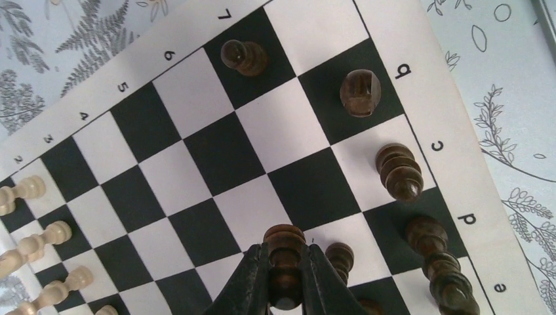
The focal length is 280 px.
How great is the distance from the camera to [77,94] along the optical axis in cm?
17.5

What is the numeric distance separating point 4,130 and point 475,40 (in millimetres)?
291

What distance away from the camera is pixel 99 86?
0.168 meters

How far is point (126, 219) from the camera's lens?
0.187 meters

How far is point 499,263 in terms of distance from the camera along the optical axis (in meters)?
0.130

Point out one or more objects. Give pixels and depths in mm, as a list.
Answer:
- chessboard (216,151): 157 mm
- small dark pawn (339,254): 144 mm

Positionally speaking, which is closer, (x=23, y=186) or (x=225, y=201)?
(x=225, y=201)

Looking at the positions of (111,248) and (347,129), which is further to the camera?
(111,248)

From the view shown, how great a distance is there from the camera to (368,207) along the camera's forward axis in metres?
0.141

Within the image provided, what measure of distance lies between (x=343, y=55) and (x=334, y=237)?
91 millimetres

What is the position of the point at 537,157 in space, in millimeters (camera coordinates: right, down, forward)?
(109, 0, 118)

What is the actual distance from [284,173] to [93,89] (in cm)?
12.7

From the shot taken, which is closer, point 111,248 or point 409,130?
point 409,130

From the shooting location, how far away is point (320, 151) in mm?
141

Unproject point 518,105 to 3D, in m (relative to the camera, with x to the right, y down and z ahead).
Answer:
(0.099, -0.021, 0.116)

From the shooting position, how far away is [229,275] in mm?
174

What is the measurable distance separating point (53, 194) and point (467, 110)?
0.851 feet

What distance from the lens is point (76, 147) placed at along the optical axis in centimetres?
18.5
